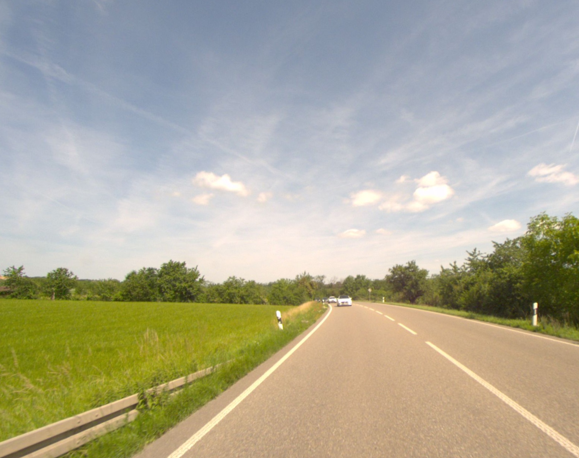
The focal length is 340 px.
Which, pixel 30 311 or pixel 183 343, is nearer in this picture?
pixel 183 343

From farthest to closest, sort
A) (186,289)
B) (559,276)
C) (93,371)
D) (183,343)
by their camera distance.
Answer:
(186,289) > (183,343) > (559,276) > (93,371)

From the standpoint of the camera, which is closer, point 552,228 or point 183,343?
point 552,228

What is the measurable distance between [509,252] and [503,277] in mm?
15334

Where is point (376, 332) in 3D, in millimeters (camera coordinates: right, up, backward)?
(3436, -4020, -12701)

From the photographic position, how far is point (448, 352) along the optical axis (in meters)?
7.77

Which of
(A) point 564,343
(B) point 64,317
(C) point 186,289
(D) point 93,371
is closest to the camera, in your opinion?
(A) point 564,343

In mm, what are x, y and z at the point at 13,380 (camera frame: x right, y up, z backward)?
(-8289, -4764, -11816)

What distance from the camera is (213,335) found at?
22066 mm

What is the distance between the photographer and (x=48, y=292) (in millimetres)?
79855

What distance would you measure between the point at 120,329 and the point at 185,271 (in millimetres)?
54754

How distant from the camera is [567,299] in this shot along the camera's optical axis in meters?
12.9

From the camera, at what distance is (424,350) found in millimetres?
8266

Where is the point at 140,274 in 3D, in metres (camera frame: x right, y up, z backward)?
(-28.22, -9.62, -74.34)

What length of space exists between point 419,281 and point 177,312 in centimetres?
3482

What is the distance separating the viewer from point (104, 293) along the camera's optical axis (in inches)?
2861

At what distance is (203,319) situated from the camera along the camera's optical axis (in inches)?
1285

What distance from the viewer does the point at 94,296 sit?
237 ft

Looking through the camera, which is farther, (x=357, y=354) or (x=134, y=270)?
(x=134, y=270)

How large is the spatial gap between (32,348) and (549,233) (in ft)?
79.4

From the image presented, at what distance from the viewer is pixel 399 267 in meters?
57.6

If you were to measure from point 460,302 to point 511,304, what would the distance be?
22.7 feet

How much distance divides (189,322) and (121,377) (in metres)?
17.6
